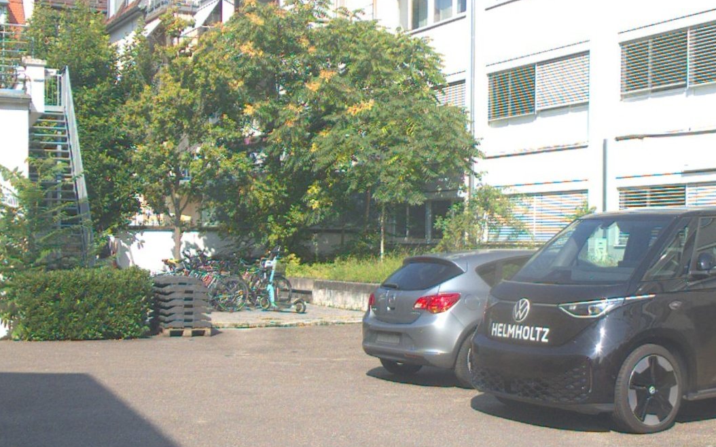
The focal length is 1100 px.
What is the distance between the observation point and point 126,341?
17.6 metres

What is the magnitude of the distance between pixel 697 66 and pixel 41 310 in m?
16.2

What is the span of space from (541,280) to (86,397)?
15.0 feet

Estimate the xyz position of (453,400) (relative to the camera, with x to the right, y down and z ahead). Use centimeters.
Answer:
(97, 171, 1104)

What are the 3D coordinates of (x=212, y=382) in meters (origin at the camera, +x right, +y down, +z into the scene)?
(-1.62, 1.70, 12.27)

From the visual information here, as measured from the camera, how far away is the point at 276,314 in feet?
74.1

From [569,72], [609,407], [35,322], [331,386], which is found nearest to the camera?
[609,407]

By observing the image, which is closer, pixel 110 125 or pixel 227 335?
pixel 227 335

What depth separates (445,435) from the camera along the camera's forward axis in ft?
29.4

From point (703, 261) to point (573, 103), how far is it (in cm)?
1675

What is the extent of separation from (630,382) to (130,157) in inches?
926

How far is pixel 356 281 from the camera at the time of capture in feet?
79.6

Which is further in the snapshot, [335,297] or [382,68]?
[382,68]

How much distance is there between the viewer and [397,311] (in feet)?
40.3

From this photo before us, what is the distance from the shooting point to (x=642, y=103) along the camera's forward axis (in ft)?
78.7

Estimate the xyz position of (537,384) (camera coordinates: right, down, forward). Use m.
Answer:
(1.58, 1.35, 9.55)

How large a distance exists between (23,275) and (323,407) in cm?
900

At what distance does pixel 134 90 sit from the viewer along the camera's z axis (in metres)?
31.7

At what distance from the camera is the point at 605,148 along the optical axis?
24.8m

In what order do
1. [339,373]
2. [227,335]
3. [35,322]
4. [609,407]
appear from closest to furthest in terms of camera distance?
[609,407] → [339,373] → [35,322] → [227,335]

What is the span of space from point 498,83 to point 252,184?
23.4 feet

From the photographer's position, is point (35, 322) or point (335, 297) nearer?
point (35, 322)

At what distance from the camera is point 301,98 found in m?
27.7
